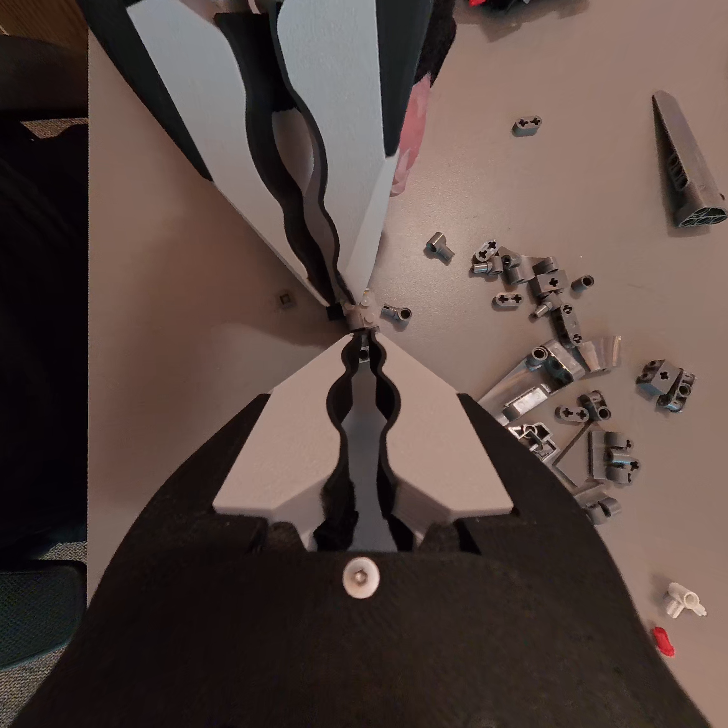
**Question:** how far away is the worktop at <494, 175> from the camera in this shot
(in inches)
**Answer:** approx. 7.0 in

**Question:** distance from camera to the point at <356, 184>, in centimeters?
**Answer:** approx. 9.8 cm

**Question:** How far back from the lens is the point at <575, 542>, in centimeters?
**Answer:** approx. 5.8 cm

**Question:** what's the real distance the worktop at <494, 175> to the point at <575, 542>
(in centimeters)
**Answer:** approx. 19.0 cm

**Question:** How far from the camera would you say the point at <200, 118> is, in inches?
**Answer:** approx. 3.6 in

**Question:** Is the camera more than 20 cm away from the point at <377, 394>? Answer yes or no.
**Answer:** no

